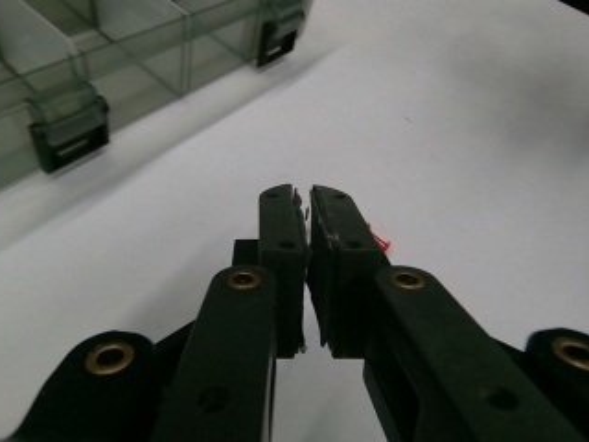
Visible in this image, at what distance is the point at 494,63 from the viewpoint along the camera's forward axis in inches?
11.28

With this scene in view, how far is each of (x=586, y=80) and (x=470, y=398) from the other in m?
0.350

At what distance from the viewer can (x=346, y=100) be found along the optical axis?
0.219 metres

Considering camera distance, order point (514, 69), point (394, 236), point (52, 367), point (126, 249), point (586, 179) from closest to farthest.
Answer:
point (52, 367)
point (126, 249)
point (394, 236)
point (586, 179)
point (514, 69)

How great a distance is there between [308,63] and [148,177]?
0.121m

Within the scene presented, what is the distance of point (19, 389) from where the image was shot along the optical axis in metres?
0.107

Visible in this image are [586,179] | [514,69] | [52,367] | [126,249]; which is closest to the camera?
[52,367]

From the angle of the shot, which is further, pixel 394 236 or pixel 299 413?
pixel 394 236

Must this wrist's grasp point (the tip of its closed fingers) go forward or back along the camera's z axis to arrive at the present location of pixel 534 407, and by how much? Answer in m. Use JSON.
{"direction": "back", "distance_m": 0.062}

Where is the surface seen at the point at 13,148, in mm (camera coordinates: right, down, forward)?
(-93, -24, 127)

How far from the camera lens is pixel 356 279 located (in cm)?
8.0

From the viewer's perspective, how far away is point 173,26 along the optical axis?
15.0 cm

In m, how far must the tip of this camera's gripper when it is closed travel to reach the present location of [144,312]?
0.063

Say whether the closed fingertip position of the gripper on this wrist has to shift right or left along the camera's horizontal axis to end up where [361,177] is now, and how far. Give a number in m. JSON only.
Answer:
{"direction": "right", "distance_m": 0.027}

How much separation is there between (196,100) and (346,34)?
0.405ft

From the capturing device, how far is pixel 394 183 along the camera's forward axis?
0.193 metres

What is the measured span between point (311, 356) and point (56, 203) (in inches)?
4.20

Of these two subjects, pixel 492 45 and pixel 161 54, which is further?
pixel 492 45

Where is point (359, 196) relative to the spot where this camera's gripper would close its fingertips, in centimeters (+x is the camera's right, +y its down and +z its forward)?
(2.5, -1.3, 7.0)

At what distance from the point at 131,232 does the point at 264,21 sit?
0.120 metres

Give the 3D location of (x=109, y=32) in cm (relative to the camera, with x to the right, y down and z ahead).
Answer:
(-9.1, -9.3, 19.2)

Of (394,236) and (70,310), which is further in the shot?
(394,236)

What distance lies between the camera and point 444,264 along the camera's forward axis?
6.82 inches

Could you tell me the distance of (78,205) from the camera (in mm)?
143

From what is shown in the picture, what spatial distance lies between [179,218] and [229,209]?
20mm

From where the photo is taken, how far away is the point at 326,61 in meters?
0.235

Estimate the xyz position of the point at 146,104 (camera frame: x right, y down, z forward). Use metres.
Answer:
(-0.064, -0.050, 0.169)
